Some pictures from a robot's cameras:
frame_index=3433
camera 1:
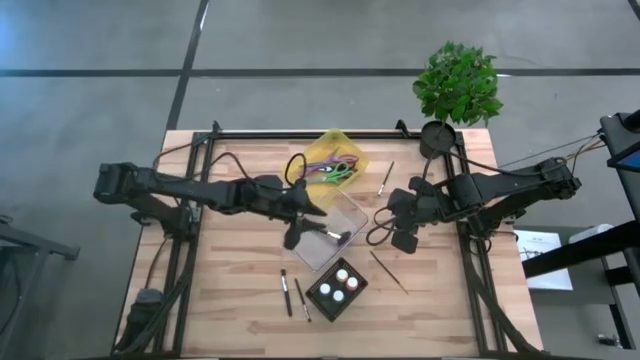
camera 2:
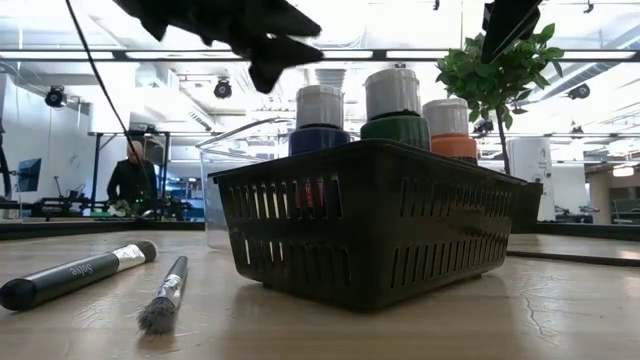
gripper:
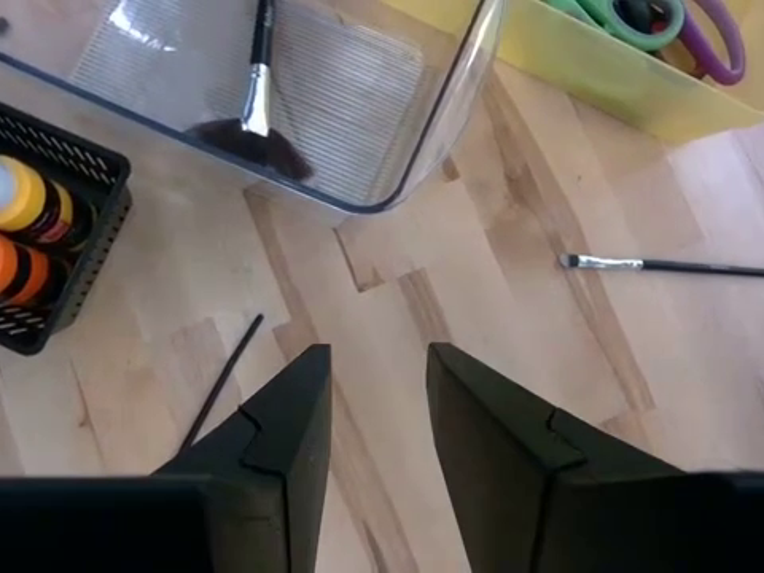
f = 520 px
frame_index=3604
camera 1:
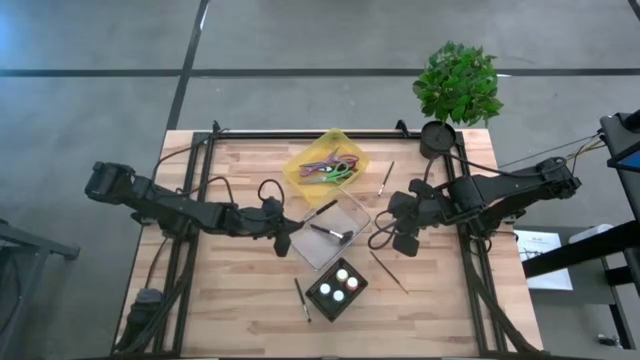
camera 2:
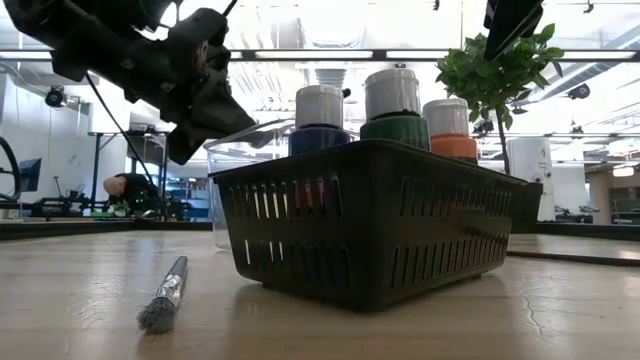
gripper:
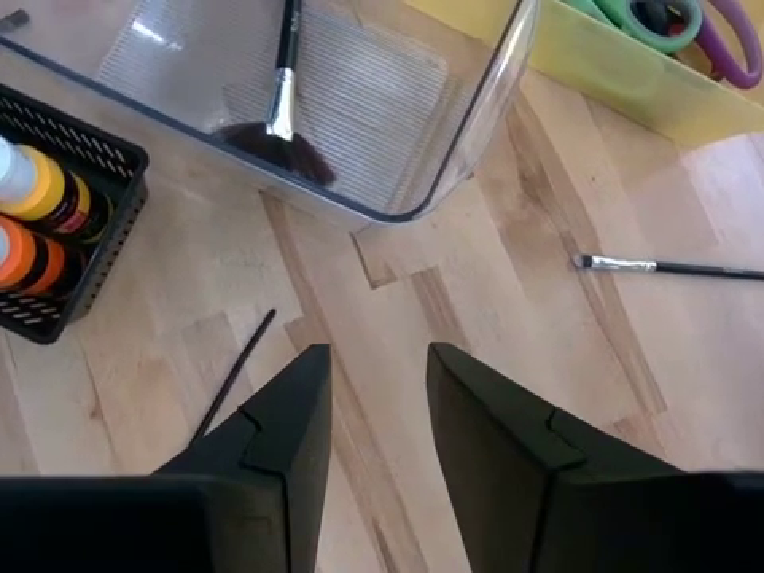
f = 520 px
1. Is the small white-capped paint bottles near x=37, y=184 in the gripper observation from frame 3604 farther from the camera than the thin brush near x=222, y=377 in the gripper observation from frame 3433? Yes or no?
No
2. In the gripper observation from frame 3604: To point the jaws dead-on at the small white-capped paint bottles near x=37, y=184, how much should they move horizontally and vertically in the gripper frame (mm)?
153 left and 15 up
